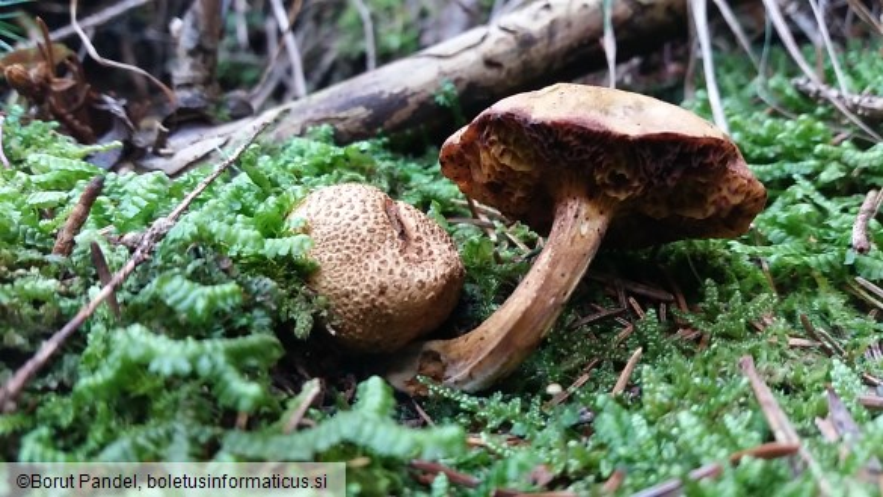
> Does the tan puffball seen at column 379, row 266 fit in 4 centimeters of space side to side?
yes
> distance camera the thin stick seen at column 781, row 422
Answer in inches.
approximately 5.5 inches
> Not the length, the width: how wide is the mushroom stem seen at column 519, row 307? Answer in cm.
approximately 0.8 centimeters
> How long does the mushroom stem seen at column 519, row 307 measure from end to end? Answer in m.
approximately 0.041 meters
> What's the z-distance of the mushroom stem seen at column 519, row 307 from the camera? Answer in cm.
approximately 16.5 centimeters
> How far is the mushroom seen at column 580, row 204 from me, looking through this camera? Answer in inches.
approximately 6.7 inches
